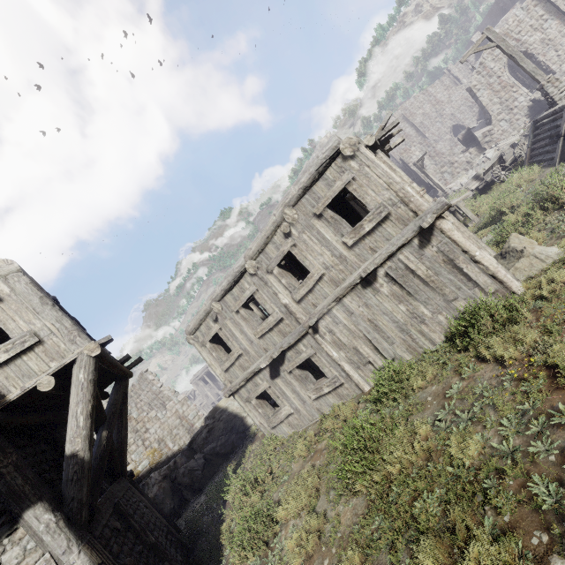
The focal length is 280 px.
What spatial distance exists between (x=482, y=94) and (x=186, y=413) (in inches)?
1461

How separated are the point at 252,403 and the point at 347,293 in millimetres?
5935

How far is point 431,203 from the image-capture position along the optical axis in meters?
7.64

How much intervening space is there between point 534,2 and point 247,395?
3606 cm

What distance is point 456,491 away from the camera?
3.78 meters

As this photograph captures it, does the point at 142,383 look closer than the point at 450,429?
No

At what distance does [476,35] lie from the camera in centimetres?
4509

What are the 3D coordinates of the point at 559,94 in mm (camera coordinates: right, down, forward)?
(12353, -8373, 12609)

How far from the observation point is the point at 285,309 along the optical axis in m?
9.03

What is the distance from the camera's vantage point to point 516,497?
3309 millimetres

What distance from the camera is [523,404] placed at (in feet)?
13.7

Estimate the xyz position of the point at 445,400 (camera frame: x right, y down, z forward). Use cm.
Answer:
(319, 231, 553)

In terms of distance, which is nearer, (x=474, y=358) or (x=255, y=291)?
(x=474, y=358)

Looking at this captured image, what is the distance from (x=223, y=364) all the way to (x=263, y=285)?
3.77m

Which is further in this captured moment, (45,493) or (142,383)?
(142,383)

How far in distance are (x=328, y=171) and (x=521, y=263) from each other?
17.0ft

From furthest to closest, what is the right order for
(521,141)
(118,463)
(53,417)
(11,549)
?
1. (521,141)
2. (118,463)
3. (53,417)
4. (11,549)

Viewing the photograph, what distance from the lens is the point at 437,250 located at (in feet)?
22.1

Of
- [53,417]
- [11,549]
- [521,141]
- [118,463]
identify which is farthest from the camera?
[521,141]

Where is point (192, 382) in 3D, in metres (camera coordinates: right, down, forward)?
(-16.46, 18.41, 51.91)

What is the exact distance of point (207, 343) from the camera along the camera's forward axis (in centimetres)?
1093

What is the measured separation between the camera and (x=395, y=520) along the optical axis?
4285mm

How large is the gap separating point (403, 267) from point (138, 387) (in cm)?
2581
